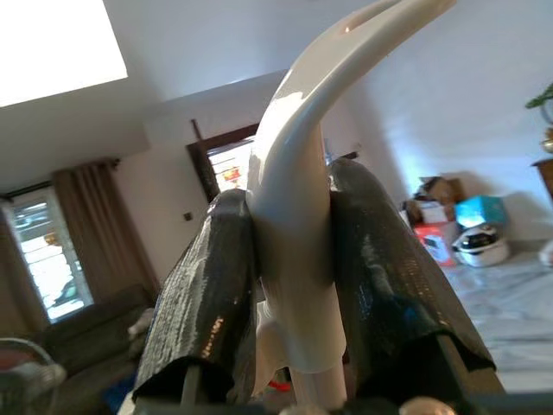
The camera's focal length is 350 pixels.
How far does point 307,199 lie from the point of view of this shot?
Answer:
7.3 cm
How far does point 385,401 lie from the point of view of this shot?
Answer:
10.0 cm
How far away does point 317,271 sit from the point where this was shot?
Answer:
8.3 cm
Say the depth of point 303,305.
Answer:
8.9 cm
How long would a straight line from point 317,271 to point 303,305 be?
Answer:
1.2 cm
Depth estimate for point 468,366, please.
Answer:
7.4 cm
